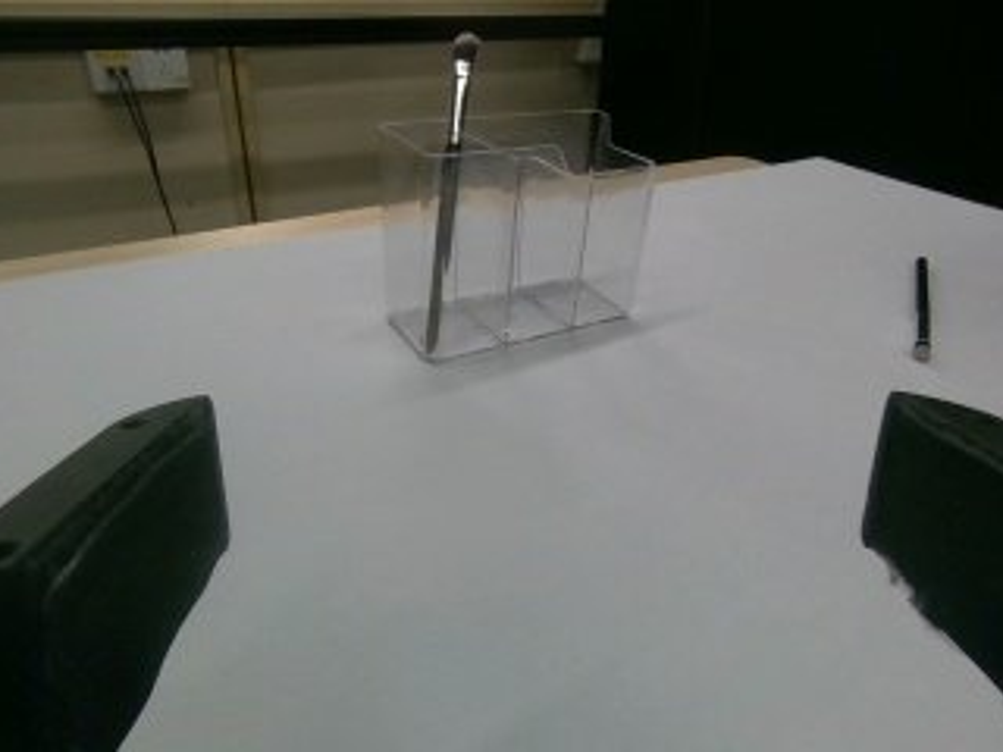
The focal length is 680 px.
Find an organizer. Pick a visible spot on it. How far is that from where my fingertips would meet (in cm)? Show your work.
Where the fingertips would meet: pixel (535, 421), depth ≈ 11.4 cm
Organizer: pixel (543, 192), depth ≈ 30.9 cm
Forward = object depth - fingertip depth = 30.9 - 11.4 = 19.5 cm
Right of the fingertips ≈ 2.0 cm
Down from the fingertips ≈ -9.1 cm
Distance = √(forward² + right² + down²) = √(19.5² + 2.0² + (-9.1)²) = 21.6 cm
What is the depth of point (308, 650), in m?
0.196
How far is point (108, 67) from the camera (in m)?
1.231
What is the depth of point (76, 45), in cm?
90.6
